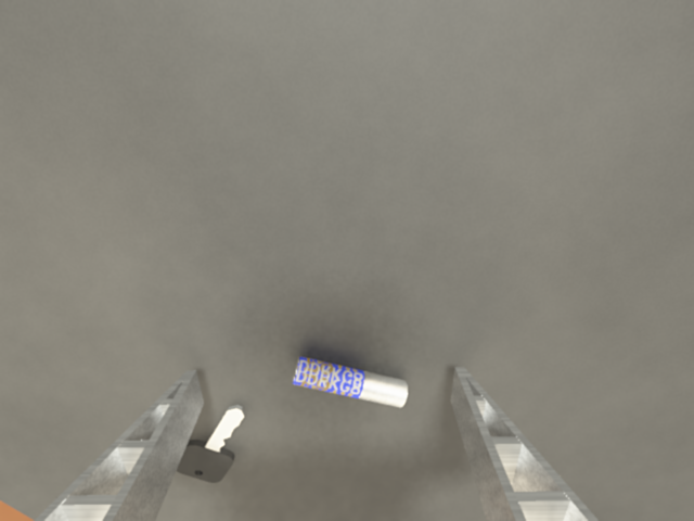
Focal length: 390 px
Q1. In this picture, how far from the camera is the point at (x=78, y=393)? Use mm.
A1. 159

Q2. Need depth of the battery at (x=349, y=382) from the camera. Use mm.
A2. 145

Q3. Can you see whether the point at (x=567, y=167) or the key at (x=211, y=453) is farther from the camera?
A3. key at (x=211, y=453)

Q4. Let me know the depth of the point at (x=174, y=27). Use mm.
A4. 98

